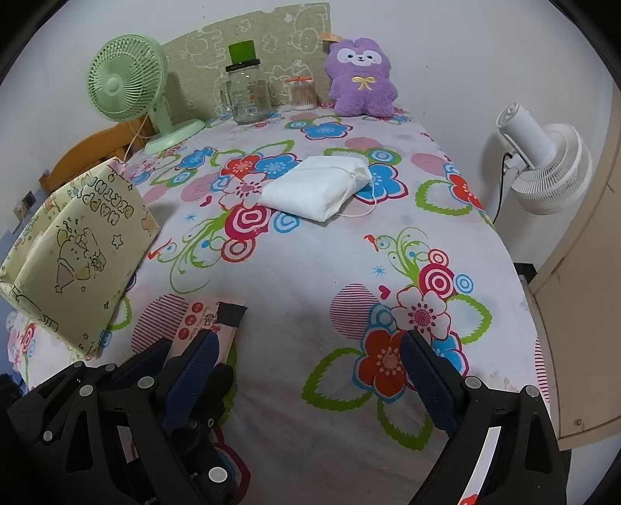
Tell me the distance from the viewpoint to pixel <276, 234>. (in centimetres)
19.5 cm

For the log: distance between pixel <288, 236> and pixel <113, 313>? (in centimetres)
17.5 cm

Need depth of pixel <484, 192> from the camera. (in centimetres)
61.3 cm

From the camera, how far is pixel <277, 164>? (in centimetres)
27.5 cm

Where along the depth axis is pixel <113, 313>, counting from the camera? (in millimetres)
159 mm

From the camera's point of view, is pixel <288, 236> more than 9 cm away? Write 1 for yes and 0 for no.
1

